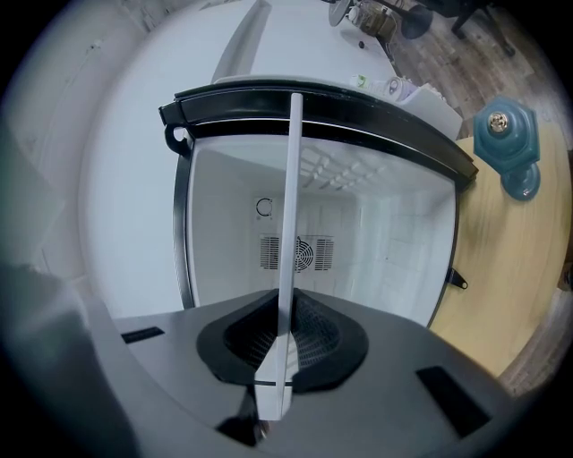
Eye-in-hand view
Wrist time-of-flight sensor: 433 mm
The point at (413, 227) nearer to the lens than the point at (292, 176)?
nope
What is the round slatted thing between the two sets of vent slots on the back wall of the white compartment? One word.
Fan
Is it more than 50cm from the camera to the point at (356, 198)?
nope
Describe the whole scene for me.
The camera looks into an empty white compartment with a dark frame, with vents and a round knob on its back wall. A long thin white bar runs up the middle of the view from the gripper. There's a light wood surface with a teal object on the right, a white surface on the left, and wood-look flooring in the background.
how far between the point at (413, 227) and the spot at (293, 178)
Straight line: 34.7cm.
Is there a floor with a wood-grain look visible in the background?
Yes, at the upper right.
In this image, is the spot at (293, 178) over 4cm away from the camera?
yep
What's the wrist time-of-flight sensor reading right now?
433 mm
